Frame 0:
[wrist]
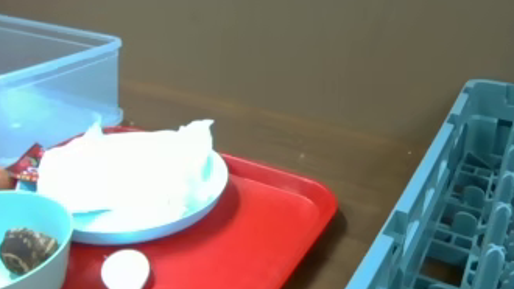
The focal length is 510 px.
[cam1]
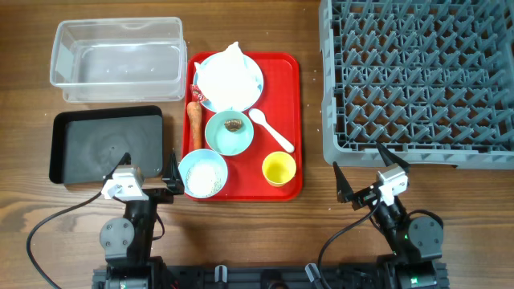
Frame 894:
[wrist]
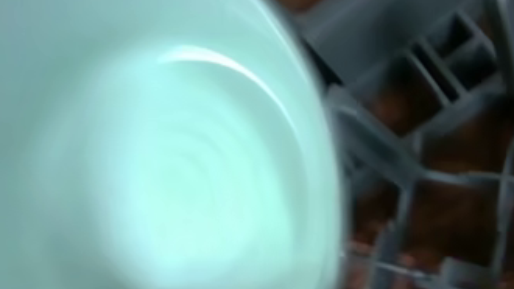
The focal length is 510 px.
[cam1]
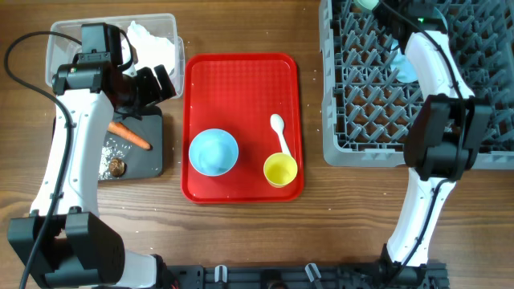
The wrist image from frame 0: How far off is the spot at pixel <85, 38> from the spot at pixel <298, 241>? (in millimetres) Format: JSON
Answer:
{"value_mm": 385}
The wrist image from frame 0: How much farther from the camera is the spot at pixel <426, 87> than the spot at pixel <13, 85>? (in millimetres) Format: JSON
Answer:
{"value_mm": 102}
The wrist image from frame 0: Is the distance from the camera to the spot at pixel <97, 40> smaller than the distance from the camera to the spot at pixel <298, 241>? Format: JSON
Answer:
{"value": false}
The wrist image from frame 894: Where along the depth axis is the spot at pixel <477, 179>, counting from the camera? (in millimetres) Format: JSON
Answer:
{"value_mm": 177}
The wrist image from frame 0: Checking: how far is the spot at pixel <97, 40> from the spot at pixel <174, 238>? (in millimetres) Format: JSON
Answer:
{"value_mm": 309}
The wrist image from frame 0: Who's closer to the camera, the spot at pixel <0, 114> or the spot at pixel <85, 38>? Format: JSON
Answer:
{"value": "spot at pixel <0, 114>"}
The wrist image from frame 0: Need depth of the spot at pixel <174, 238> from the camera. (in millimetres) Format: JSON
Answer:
{"value_mm": 433}
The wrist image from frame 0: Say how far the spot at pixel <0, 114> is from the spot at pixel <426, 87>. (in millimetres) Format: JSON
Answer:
{"value_mm": 455}
